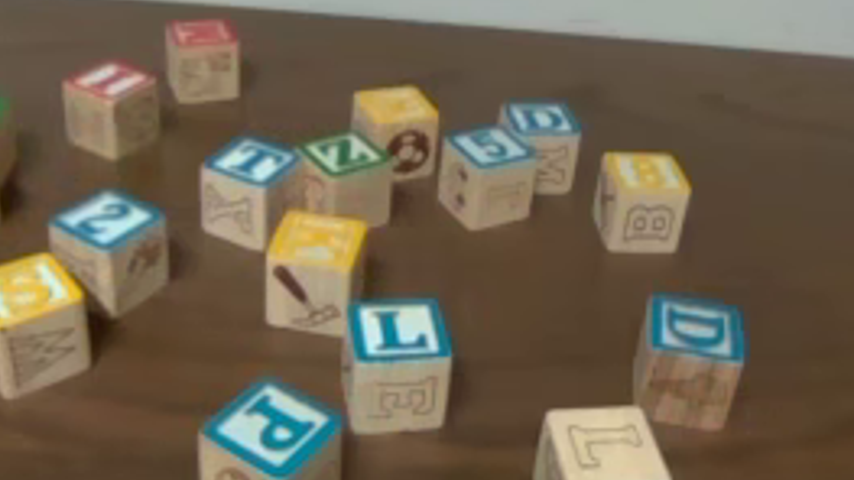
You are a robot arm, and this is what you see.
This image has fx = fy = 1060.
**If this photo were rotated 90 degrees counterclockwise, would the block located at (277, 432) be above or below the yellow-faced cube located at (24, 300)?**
above

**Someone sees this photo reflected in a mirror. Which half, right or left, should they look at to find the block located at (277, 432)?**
right

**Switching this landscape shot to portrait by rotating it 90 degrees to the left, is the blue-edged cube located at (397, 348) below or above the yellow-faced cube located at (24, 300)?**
above

